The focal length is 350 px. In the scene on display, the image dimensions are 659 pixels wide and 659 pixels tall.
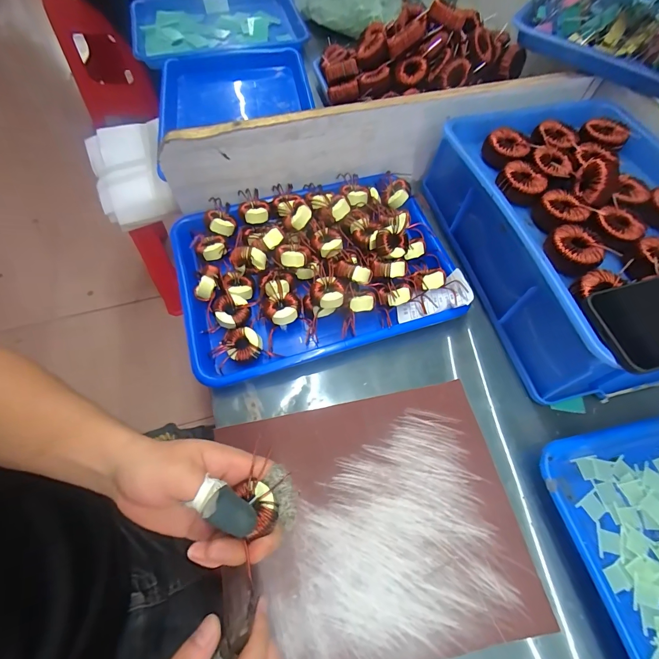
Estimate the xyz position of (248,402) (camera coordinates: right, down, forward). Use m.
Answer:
(-0.091, 0.081, 0.390)

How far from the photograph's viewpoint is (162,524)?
10.69 inches

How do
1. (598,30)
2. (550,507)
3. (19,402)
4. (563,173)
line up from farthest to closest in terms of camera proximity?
(598,30)
(563,173)
(550,507)
(19,402)

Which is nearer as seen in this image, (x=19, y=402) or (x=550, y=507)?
(x=19, y=402)

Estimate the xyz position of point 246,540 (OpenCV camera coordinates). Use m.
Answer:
(-0.060, 0.152, 0.251)

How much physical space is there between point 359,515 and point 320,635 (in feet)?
0.32

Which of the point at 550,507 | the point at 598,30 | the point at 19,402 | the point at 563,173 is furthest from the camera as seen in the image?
the point at 598,30

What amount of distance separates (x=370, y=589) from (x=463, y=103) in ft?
1.81

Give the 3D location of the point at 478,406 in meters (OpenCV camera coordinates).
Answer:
(0.163, 0.085, 0.382)

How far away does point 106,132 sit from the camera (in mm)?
940

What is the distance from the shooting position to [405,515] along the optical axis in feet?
1.11

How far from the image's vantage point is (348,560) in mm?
325

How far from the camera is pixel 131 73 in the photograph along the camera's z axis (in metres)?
1.56

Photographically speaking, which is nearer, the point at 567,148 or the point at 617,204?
the point at 617,204

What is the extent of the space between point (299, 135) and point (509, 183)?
9.73 inches

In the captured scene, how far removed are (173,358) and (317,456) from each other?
4.188ft

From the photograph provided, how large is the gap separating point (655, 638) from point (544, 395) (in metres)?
0.21

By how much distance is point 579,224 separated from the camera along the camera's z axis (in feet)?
1.14

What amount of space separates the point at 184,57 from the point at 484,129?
0.55 meters

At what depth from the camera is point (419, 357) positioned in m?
0.42

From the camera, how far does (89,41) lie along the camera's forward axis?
1523 millimetres

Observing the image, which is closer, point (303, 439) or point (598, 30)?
point (303, 439)

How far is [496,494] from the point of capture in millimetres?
345
